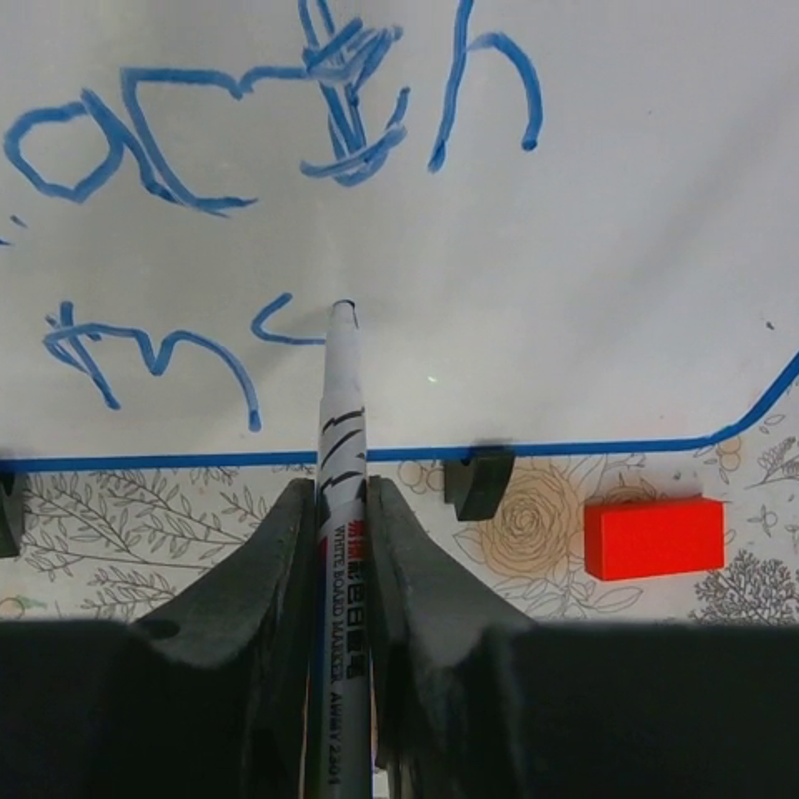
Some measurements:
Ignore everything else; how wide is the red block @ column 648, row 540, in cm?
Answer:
Around 2.6 centimetres
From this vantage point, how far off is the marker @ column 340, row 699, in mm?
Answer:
Around 105 millimetres
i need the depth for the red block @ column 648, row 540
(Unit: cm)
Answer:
Around 26.0 centimetres
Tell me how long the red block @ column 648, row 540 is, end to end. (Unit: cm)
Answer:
Around 5.3 centimetres
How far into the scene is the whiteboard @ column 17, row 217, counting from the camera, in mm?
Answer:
Around 149 millimetres
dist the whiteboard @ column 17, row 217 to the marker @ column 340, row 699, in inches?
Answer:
Around 4.5 inches
